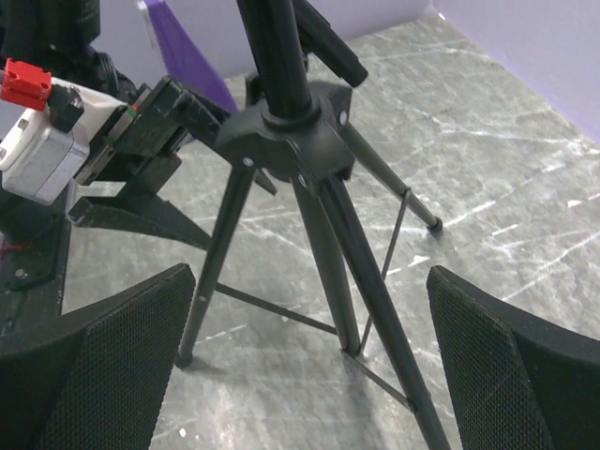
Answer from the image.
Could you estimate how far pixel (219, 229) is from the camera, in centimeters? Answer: 24.9 centimeters
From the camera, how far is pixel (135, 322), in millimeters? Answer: 108 millimeters
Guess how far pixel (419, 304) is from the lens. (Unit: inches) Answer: 16.5 inches
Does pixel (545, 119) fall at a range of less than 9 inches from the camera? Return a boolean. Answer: false
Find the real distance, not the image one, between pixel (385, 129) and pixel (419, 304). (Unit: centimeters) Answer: 28.6 centimeters
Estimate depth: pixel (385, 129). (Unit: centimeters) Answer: 59.6 centimeters
